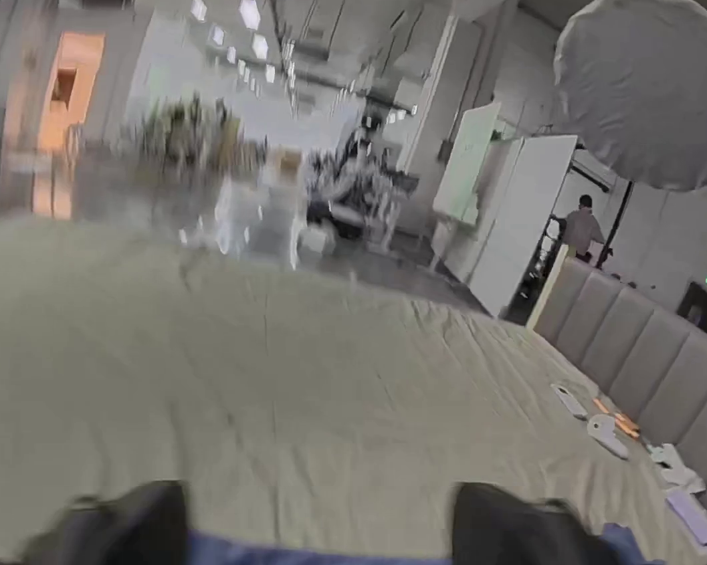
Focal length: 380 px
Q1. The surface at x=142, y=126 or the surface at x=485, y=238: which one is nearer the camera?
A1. The surface at x=485, y=238

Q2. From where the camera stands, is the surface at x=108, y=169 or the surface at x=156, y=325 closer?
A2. The surface at x=156, y=325

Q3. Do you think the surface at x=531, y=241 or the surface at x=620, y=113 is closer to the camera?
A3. The surface at x=620, y=113

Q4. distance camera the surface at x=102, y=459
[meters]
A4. 0.31 metres

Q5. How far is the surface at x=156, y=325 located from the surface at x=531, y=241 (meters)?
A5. 3.06 metres

